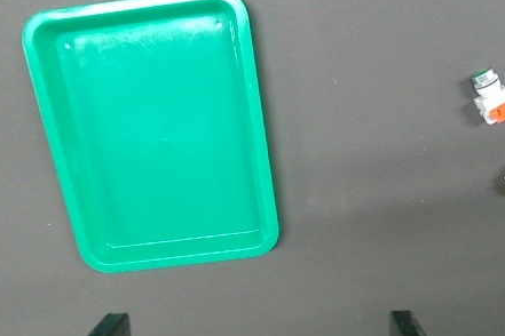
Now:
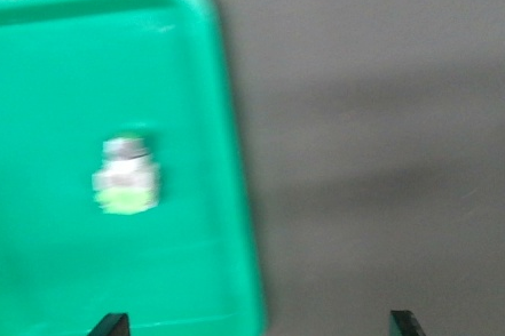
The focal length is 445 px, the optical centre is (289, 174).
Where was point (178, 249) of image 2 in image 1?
[220, 179]
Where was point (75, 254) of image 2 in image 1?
[149, 183]
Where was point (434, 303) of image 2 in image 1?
[404, 221]
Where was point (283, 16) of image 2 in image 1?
[291, 16]
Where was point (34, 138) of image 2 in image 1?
[129, 100]
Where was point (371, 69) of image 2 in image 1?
[349, 49]
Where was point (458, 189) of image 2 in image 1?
[414, 133]
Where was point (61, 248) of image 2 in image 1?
[140, 179]
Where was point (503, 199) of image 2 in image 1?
[446, 140]
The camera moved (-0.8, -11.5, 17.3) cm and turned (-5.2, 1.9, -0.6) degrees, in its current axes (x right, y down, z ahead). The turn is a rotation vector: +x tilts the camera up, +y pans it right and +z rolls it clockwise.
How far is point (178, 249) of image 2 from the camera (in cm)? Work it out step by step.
Same point in image 1: (220, 179)
Lens distortion: small
With the camera's turn undone = (220, 179) rotated by (5.2, -1.9, 0.6) degrees = (205, 138)
Parallax in y = 138 - 249 = -111 px
Pixels from centre = 138 - 174 = -36 px
Depth = (focal length * move down - pixels from centre * move ahead) / parallax = (445 * (-11.5) - (-36) * 17.3) / (-111) = (-5117.5 - (-622.8)) / (-111) = -4494.7 / (-111) = 40.5 cm
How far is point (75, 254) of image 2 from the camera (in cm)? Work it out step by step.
Same point in image 1: (149, 183)
Lens distortion: small
With the camera's turn undone = (149, 183) rotated by (5.2, -1.9, 0.6) degrees = (132, 141)
Parallax in y = 141 - 254 = -113 px
Pixels from centre = 141 - 174 = -33 px
Depth = (focal length * move down - pixels from centre * move ahead) / parallax = (445 * (-11.5) - (-33) * 17.3) / (-113) = (-5117.5 - (-570.9)) / (-113) = -4546.6 / (-113) = 40.2 cm
